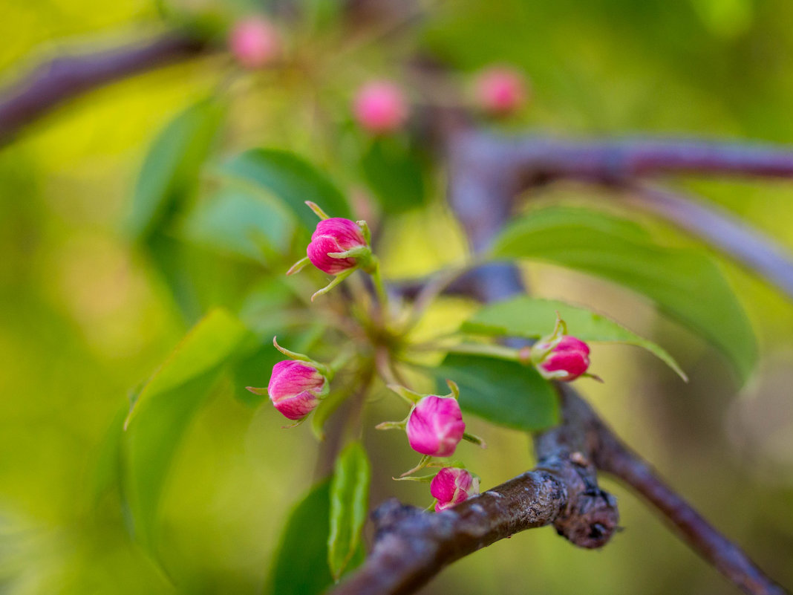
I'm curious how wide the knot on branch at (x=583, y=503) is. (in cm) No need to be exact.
1 cm
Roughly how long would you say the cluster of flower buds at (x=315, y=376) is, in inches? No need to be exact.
2 in
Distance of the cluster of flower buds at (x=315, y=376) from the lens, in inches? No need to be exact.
6 in
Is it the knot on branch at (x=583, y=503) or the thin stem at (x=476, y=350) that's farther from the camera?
the thin stem
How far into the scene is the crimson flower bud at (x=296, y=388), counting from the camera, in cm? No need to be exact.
14 cm
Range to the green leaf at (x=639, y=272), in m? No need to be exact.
0.18 m
